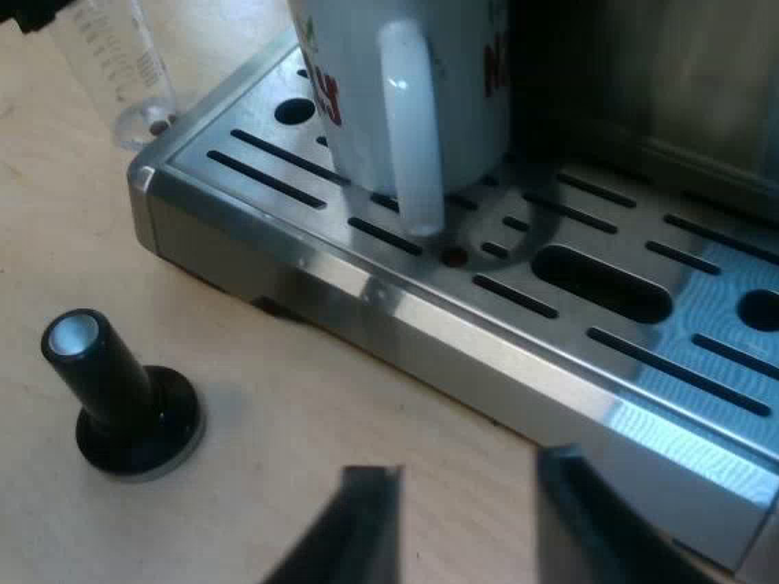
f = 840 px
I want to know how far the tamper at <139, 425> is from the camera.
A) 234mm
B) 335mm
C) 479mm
B)
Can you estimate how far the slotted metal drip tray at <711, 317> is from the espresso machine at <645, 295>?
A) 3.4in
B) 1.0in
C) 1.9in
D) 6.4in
B)
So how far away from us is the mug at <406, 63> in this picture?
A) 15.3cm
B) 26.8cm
B)
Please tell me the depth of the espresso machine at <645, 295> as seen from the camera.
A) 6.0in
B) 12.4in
B)
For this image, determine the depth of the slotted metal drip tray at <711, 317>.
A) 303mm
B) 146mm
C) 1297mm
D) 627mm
A)
